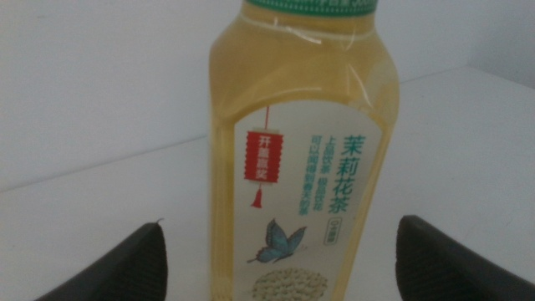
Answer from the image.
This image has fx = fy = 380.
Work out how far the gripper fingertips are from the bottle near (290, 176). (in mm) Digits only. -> 22
